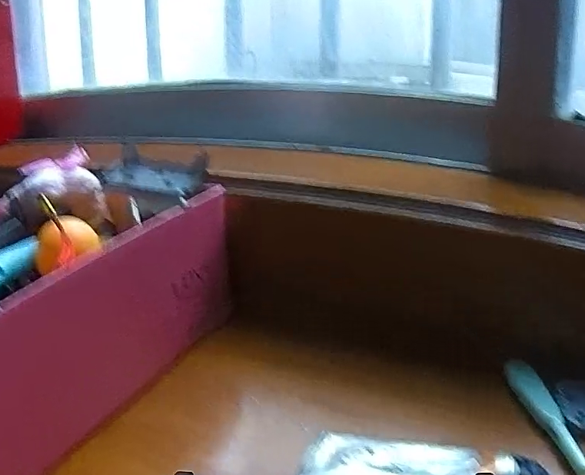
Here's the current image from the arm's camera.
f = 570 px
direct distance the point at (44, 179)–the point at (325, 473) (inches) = 9.8
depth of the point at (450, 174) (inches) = 16.0
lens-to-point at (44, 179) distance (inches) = 13.5
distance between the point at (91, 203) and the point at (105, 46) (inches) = 18.3
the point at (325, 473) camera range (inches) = 10.2
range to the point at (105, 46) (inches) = 28.4
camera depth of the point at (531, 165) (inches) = 15.6
